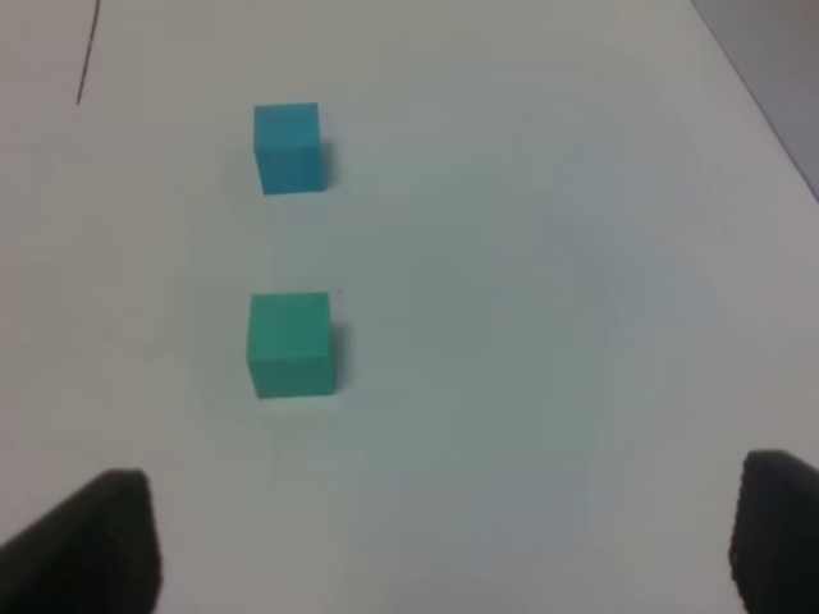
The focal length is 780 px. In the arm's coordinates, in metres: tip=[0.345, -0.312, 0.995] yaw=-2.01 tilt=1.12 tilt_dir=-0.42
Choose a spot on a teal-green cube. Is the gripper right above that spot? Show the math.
Teal-green cube: pixel (288, 331)
Going straight down, the gripper lands: below the picture
Offset right in the picture ≈ -0.062 m
Offset up in the picture ≈ 0.192 m
Picture right, in the arm's axes = (cos(yaw), sin(yaw)) = (cos(-2.01), sin(-2.01)) = (-0.425, -0.905)
Picture up, in the arm's axes = (-sin(yaw), cos(yaw)) = (0.905, -0.425)
Move = offset right × picture right + offset up × picture up = -0.062 × (-0.425, -0.905) + 0.192 × (0.905, -0.425) = (0.200, -0.025) m
Target = tip + move = (0.345, -0.312) + (0.200, -0.025) = (0.545, -0.337) m
Distance to move = √(0.200² + (-0.025)²) = 0.202 m
Lined up (within 0.02 m)? 0.202 ≥ 0.02, so no
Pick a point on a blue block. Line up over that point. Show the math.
Blue block: pixel (286, 128)
Going straight down, the gripper lands: below the picture
Offset right in the picture ≈ -0.075 m
Offset up in the picture ≈ 0.347 m
Picture right, in the arm's axes = (cos(yaw), sin(yaw)) = (cos(-2.01), sin(-2.01)) = (-0.425, -0.905)
Picture up, in the arm's axes = (-sin(yaw), cos(yaw)) = (0.905, -0.425)
Move = offset right × picture right + offset up × picture up = -0.075 × (-0.425, -0.905) + 0.347 × (0.905, -0.425) = (0.346, -0.080) m
Target = tip + move = (0.345, -0.312) + (0.346, -0.080) = (0.691, -0.392) m
Distance to move = √(0.346² + (-0.080)²) = 0.355 m
Lined up already (within 0.02 m)? 0.355 ≥ 0.02, so no
